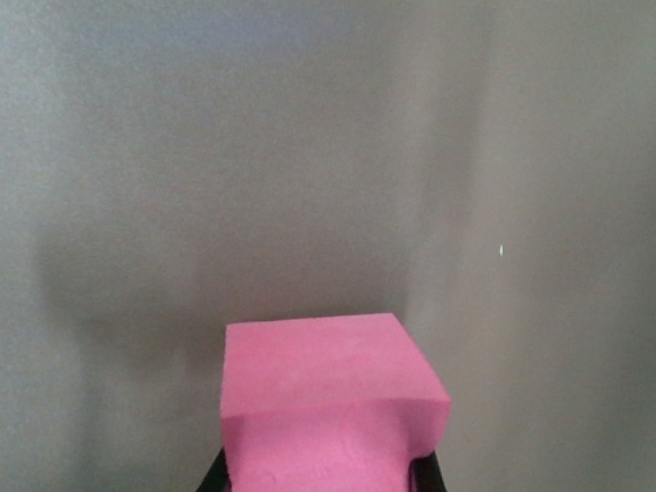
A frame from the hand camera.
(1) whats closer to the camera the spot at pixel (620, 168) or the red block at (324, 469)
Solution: the red block at (324, 469)
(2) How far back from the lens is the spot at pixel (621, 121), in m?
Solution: 0.236 meters
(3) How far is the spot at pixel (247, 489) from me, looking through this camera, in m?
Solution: 0.125 meters
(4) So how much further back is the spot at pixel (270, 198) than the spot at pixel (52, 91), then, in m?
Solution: 0.029 meters
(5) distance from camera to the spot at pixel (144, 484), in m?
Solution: 0.178 meters
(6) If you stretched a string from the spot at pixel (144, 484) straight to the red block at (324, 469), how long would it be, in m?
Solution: 0.085 meters
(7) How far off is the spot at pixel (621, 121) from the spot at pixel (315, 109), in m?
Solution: 0.151 meters
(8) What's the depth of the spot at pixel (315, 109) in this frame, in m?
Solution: 0.179 meters
